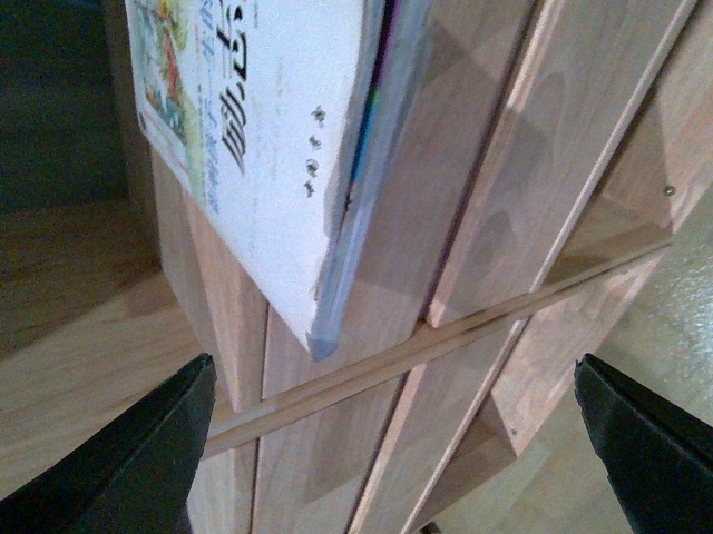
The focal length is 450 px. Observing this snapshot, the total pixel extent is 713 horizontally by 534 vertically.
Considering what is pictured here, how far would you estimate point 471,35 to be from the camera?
212 millimetres

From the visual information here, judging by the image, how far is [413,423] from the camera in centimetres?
48.5

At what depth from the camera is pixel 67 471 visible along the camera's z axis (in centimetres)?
6.4

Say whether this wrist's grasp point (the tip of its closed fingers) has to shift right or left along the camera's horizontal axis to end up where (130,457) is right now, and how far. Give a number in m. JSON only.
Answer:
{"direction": "left", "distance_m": 0.043}

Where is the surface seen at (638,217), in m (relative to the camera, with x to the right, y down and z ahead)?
(0.453, -0.088, 0.705)

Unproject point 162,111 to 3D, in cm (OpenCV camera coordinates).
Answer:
(-9.7, -8.0, 22.0)

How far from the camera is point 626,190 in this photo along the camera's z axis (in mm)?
713

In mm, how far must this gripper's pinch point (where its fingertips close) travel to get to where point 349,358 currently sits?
229

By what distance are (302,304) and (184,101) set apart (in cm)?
11.1

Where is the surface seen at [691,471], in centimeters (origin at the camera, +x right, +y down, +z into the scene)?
(5.4, 3.2, 7.1)

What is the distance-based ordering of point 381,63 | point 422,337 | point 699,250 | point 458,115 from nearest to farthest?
point 381,63 → point 458,115 → point 422,337 → point 699,250

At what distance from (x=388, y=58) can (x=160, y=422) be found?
3.34 inches

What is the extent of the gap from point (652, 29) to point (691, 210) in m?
0.456

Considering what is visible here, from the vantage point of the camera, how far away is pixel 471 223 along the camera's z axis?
31.9 centimetres

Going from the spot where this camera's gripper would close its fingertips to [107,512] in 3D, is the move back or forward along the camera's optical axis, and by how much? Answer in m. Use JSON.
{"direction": "back", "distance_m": 0.037}

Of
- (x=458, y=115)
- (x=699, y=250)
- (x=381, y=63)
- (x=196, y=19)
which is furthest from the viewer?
(x=699, y=250)

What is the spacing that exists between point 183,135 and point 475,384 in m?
0.441

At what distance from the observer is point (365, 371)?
1.141 ft

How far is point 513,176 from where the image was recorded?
30.8 centimetres

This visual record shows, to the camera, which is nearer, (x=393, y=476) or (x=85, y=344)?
(x=85, y=344)

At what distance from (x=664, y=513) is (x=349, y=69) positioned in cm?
10.3

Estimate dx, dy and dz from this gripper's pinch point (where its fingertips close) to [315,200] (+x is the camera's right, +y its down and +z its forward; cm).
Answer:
(-1.9, -4.2, 1.8)

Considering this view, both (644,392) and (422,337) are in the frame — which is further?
(422,337)

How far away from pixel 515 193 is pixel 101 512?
31.6 centimetres

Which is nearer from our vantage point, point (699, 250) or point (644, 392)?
point (644, 392)

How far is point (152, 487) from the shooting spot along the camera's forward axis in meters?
0.074

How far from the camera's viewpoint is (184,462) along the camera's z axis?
0.085 metres
